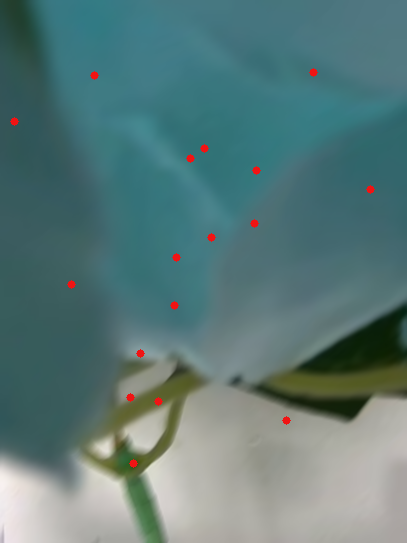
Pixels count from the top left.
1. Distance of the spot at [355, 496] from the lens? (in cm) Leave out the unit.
13.2
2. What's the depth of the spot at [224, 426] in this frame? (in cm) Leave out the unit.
12.9
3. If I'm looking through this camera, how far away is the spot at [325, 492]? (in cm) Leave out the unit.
13.2
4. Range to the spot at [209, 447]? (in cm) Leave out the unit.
13.1
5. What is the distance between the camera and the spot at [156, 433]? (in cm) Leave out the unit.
13.1
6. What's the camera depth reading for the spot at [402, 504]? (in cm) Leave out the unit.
13.2
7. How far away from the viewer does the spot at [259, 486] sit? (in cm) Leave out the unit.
13.3
